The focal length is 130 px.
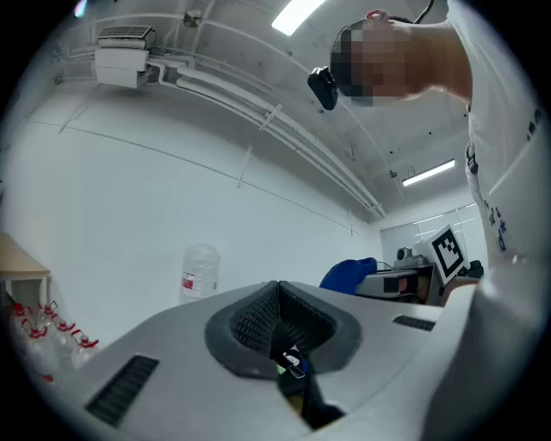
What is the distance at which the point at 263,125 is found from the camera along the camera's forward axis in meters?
1.24

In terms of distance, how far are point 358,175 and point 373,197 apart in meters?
0.55

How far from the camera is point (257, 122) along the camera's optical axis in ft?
4.04

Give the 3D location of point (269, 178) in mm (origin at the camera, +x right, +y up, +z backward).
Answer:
(-76, 493, -1575)

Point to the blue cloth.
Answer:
(349, 274)

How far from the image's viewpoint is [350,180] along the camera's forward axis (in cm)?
194.4

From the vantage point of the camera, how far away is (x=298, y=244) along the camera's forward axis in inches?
61.19

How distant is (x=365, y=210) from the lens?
3.35 meters

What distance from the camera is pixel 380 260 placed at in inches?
106.58

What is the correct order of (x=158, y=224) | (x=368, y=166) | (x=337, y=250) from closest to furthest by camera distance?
(x=158, y=224) < (x=337, y=250) < (x=368, y=166)

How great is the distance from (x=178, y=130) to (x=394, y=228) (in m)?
4.62

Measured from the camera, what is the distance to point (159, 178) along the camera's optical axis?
0.88 m

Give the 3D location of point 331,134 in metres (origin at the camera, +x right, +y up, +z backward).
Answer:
(1.060, 1.584, -2.099)

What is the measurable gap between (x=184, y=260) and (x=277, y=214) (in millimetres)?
1045

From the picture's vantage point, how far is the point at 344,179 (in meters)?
1.93

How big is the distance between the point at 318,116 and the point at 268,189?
1703 millimetres

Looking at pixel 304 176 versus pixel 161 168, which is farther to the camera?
pixel 304 176

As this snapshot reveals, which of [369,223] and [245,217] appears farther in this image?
[369,223]
